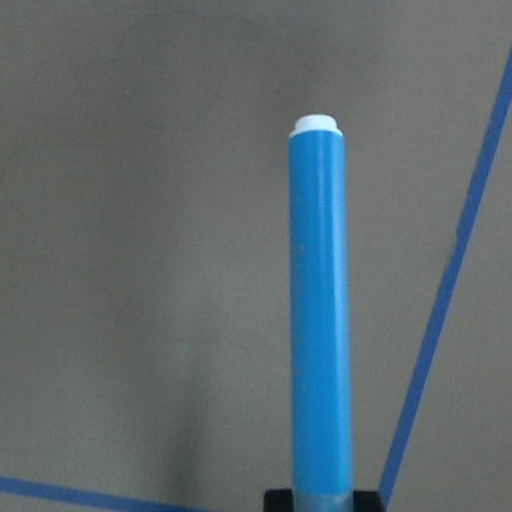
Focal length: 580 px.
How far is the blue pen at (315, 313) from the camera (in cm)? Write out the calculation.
Physical size: about 1.5 cm
Edge pixels: (292, 313), (347, 313)
Size in pixels = 347 - 292 = 55 px
Distance from the camera = focal length * physical size / size in pixels = 580 * 1.5 / 55 = 15.8 cm
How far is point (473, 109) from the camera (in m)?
0.360
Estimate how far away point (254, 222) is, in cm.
35.5
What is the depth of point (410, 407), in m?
0.384
